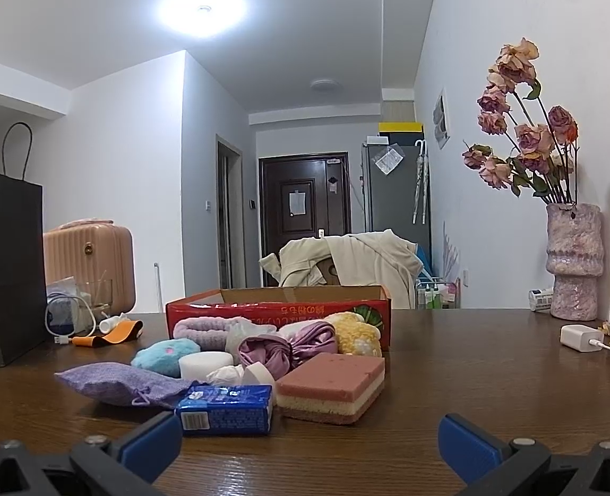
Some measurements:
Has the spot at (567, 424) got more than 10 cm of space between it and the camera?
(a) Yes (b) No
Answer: a
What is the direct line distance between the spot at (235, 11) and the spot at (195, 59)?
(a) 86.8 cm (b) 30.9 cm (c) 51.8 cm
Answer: a
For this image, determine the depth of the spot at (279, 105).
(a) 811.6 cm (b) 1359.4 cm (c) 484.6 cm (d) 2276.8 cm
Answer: c
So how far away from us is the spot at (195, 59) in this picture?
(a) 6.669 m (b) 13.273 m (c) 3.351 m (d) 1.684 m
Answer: c
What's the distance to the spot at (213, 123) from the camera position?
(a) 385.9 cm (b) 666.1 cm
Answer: a
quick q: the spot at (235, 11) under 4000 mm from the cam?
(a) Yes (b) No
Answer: a
